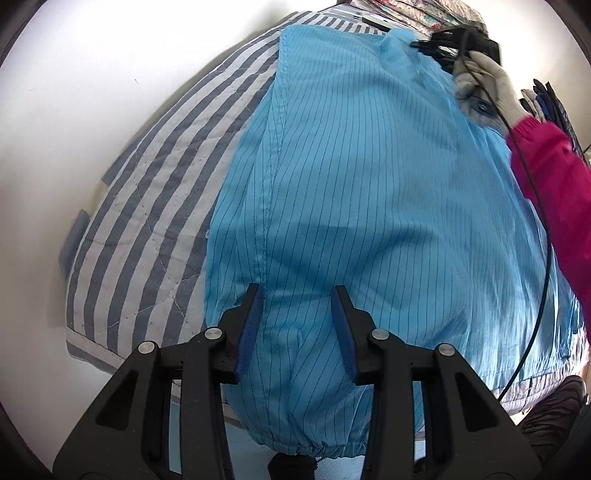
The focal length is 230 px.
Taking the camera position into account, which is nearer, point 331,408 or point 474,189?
point 331,408

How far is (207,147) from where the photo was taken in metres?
0.165

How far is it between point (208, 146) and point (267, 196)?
72 millimetres

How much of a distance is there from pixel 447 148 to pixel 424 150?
0.144ft

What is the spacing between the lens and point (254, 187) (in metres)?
0.151

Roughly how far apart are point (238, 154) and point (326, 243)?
0.093 metres

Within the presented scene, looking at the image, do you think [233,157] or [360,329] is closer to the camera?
[360,329]

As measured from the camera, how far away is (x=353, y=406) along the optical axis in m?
0.101

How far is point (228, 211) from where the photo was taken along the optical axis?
0.144 m

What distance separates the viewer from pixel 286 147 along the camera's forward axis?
0.169 meters

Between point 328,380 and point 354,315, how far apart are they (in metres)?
0.047

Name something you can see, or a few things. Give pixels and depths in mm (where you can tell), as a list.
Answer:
- blue-and-white striped quilt [148,206]: 140 mm
- black cable [548,258]
- large light-blue pinstriped garment [355,192]: 149 mm
- pink sleeve [554,192]

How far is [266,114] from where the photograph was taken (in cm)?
18.3

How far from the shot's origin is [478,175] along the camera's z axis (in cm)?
19.9

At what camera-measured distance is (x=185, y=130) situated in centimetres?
16.9

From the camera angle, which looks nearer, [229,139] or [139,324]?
[139,324]

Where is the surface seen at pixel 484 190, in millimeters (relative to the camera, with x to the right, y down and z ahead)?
(214, -52, 192)

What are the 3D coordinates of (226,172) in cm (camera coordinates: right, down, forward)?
(-5.1, -4.7, 15.7)
